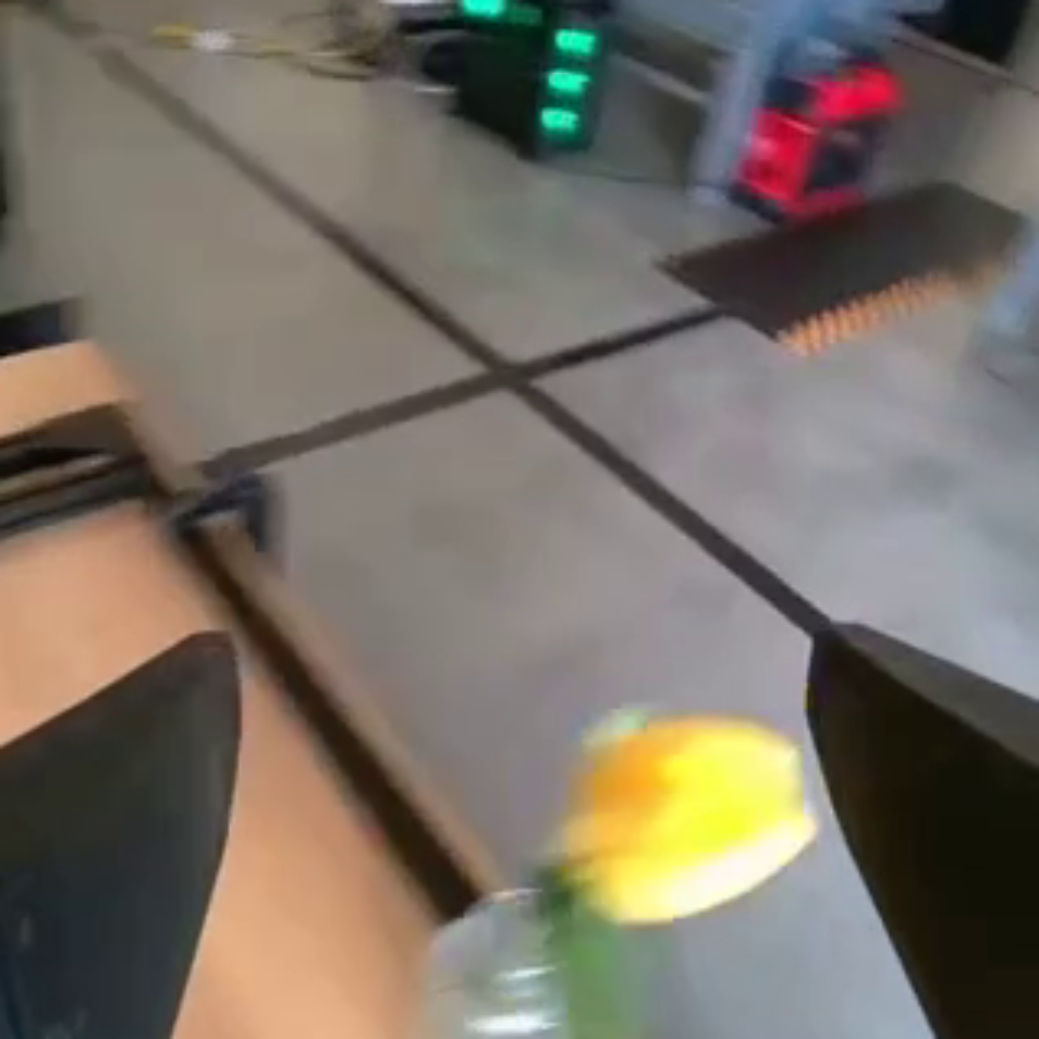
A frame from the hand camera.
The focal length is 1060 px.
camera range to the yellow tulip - 17.7 cm
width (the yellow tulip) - 3.2 cm
